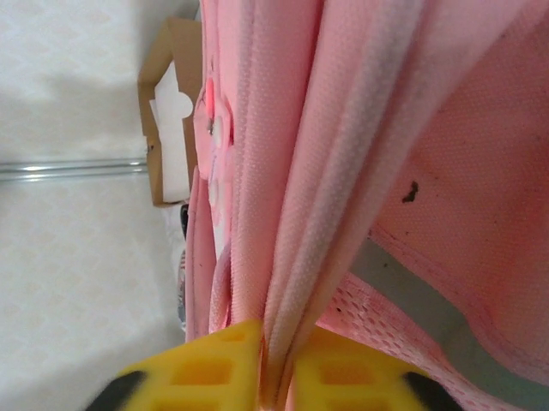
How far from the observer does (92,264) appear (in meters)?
0.733

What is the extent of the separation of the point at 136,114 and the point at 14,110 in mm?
191

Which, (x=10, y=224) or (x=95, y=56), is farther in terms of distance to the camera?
(x=10, y=224)

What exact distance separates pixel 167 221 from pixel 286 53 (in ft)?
2.320

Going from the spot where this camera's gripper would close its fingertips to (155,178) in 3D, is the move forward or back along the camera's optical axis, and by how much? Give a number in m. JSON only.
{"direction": "forward", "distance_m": 0.471}

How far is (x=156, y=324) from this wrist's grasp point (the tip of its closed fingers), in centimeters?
74.9

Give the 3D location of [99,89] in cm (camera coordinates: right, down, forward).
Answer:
(-28.6, -19.5, 55.0)

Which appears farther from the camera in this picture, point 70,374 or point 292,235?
point 70,374

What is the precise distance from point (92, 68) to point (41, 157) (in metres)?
0.314

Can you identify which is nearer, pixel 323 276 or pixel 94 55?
pixel 323 276

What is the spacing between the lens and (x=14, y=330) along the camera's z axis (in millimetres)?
633

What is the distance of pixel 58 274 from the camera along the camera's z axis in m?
0.697

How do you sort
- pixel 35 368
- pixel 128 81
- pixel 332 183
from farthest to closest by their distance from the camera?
pixel 35 368, pixel 128 81, pixel 332 183

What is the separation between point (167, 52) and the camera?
457 millimetres

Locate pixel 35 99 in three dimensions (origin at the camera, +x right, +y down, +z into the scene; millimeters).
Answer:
(-377, -172, 528)

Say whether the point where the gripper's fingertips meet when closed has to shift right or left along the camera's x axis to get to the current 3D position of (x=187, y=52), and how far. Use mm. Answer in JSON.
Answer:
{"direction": "left", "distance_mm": 99}

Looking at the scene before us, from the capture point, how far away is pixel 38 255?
68.9 centimetres

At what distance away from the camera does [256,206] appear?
0.072m

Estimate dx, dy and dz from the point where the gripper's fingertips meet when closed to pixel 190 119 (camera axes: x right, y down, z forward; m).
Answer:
(-0.095, -0.135, 0.283)

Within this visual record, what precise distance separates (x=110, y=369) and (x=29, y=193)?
0.409 meters

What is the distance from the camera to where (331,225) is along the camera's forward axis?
2.38 inches

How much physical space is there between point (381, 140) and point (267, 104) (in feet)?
0.074

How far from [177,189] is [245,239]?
1.446ft

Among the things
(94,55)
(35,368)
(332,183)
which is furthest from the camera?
(35,368)

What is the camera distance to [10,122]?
56.1cm

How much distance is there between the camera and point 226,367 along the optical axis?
0.224 ft

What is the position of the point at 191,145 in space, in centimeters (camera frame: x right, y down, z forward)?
(-9.2, -7.0, 37.4)
